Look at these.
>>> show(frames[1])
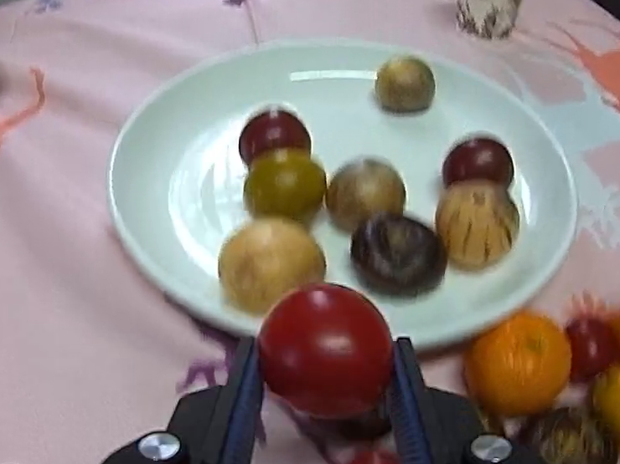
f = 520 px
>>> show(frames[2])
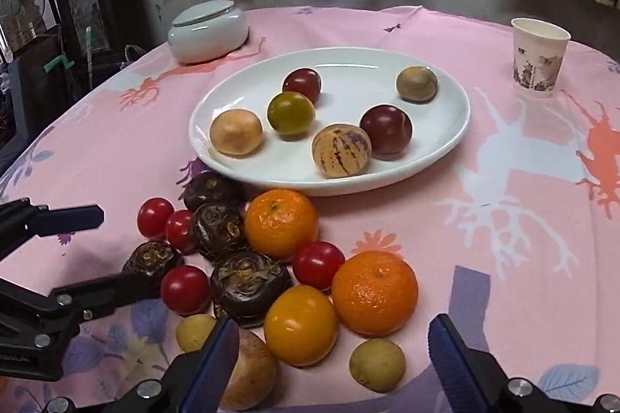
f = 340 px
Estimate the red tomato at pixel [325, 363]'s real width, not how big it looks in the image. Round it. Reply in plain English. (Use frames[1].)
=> The red tomato at pixel [325, 363]: about 0.03 meters.
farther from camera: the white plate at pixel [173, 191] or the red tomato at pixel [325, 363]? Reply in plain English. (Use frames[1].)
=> The white plate, by depth.
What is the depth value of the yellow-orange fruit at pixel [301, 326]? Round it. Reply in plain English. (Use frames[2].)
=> Estimated at 0.16 meters.
